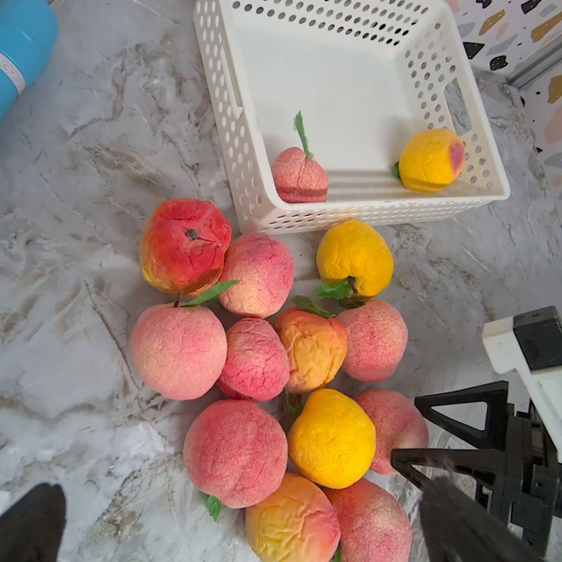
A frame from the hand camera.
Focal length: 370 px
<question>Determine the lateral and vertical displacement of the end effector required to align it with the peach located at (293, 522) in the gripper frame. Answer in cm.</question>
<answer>right: 3.6, down: 16.1</answer>
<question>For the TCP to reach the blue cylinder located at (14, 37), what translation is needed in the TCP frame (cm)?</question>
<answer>left: 16.3, up: 12.2, forward: 24.9</answer>
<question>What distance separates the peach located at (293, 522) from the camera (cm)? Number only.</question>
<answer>25.6</answer>
